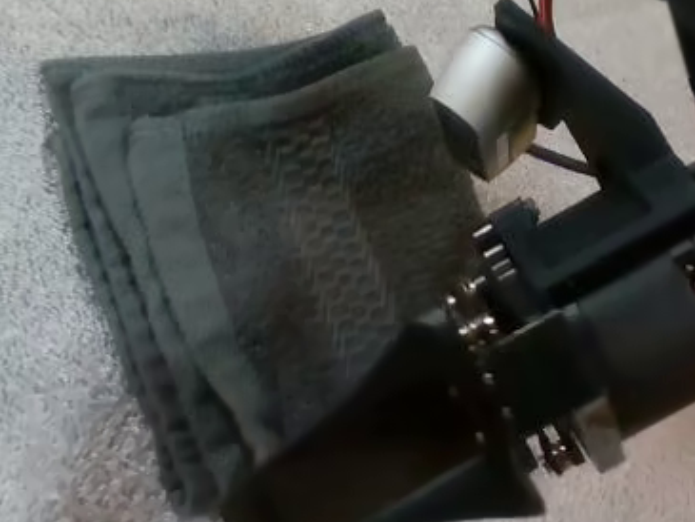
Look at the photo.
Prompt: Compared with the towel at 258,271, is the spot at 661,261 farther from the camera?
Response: No.

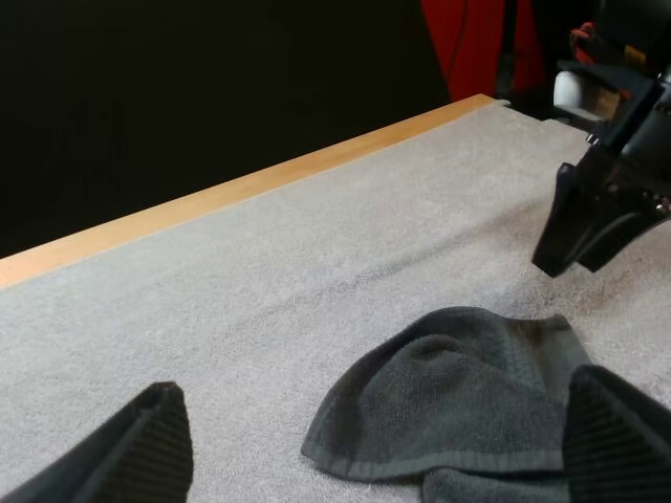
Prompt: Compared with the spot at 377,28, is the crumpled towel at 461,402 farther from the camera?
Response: No.

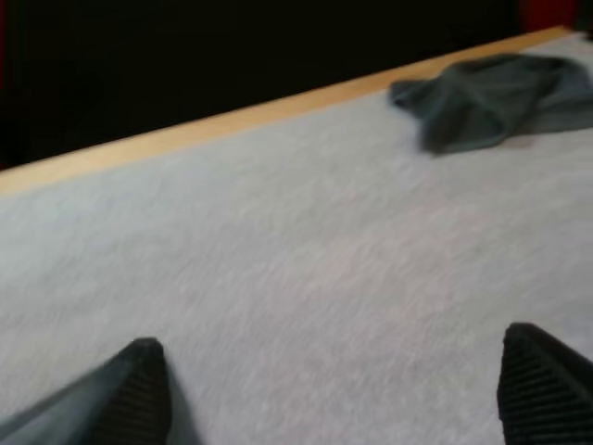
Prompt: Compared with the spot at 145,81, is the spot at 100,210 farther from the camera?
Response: No.

